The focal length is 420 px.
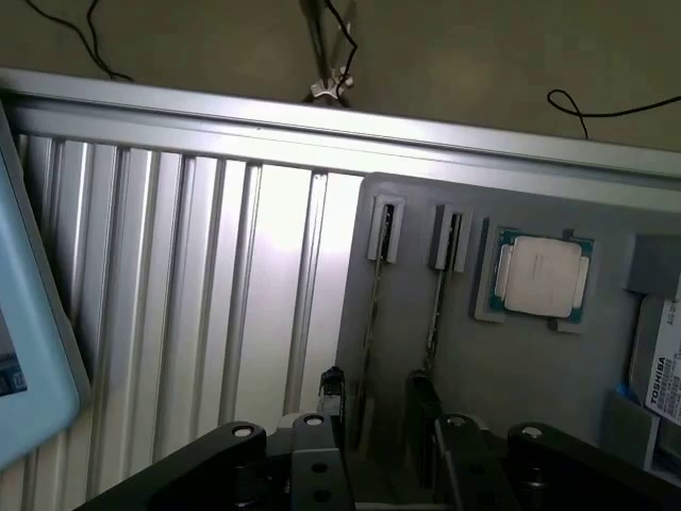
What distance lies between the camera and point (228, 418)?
26.0 cm

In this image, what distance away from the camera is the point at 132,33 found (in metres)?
1.11

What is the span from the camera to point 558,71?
108.4cm

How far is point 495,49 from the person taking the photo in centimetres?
108.2

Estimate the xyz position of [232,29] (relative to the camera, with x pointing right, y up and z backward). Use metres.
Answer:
(-0.284, 0.612, -1.101)

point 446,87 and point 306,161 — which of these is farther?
point 446,87

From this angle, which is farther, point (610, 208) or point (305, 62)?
point (305, 62)

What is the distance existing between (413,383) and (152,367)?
18.2 centimetres

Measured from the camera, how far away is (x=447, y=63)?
3.559ft

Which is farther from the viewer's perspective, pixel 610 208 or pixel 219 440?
pixel 610 208

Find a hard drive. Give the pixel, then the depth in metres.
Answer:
(661, 373), 0.212 metres

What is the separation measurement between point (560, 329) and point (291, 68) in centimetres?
105.9

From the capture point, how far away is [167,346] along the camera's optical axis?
0.843 feet

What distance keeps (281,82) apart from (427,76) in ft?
1.26

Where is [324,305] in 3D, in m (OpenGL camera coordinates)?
(-0.009, -0.027, -0.252)

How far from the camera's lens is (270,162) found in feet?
0.82

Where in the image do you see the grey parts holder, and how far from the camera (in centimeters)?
(427, 320), 24.4 centimeters

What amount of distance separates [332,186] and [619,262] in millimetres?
173

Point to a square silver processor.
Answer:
(543,275)

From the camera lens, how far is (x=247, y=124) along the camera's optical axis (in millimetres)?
249
